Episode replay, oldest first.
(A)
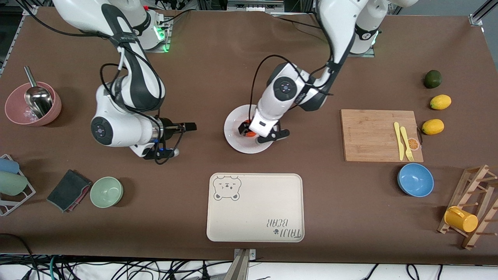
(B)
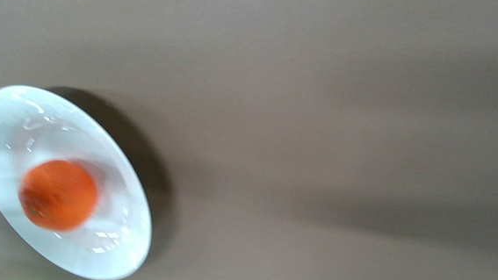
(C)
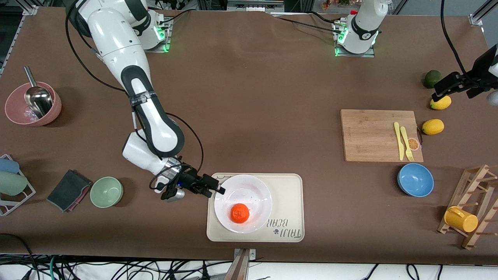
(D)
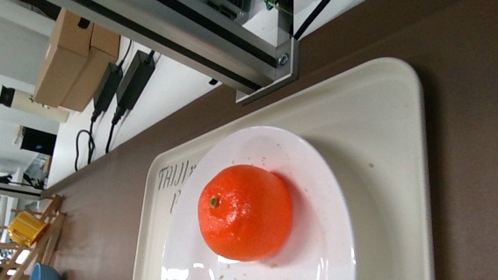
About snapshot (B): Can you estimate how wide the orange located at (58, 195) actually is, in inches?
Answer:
2.8in
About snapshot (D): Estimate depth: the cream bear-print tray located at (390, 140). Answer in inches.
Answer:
8.8in
